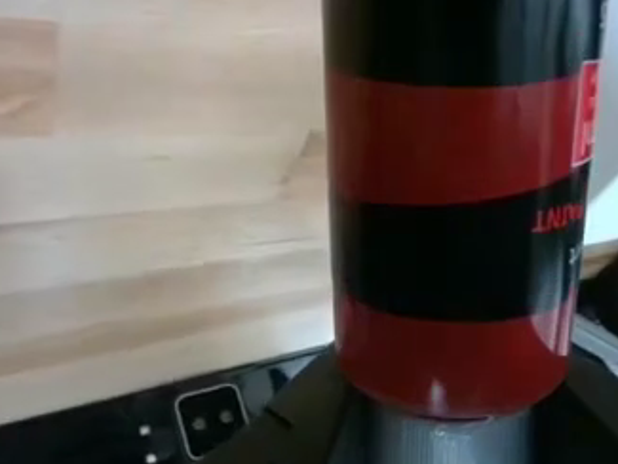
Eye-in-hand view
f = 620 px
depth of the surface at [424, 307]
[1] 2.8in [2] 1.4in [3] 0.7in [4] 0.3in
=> [1]
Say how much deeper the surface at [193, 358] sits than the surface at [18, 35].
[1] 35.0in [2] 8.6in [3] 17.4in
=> [2]
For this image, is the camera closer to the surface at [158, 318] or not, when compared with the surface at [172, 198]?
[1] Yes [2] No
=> [2]
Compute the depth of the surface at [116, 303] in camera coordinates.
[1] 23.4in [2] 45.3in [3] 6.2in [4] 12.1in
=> [4]
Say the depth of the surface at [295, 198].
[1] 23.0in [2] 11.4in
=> [2]
